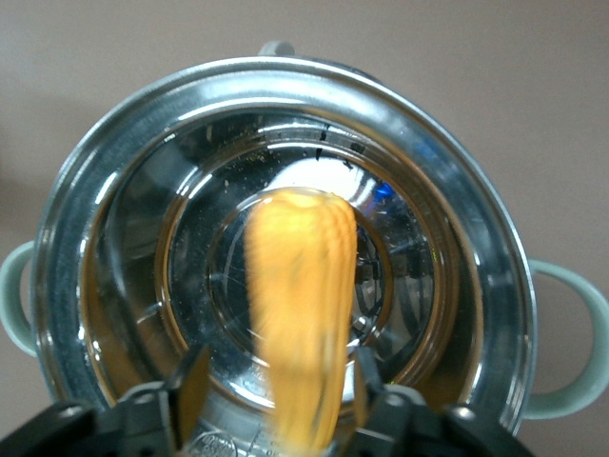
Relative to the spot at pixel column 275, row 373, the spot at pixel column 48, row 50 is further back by 140mm.
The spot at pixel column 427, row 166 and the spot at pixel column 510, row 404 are 100mm apart.
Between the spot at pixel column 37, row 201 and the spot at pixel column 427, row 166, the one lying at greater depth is the spot at pixel column 37, row 201.
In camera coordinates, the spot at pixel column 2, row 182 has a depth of 343mm.
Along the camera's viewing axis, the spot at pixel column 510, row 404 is 144mm out.
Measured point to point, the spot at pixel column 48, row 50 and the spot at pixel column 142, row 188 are 235mm apart.
